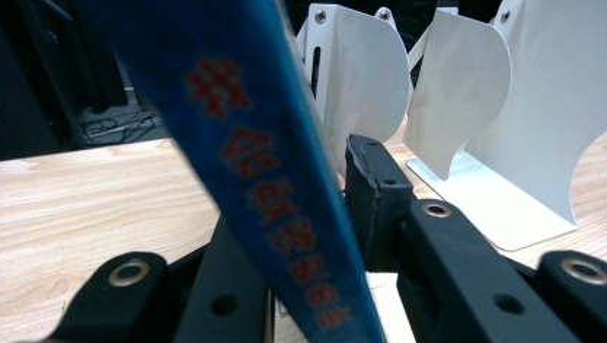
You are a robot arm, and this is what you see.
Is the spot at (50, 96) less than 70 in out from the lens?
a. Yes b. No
a
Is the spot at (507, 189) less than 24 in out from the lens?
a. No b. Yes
b
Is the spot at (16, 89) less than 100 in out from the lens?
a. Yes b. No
a
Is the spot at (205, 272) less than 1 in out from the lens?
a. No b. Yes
a
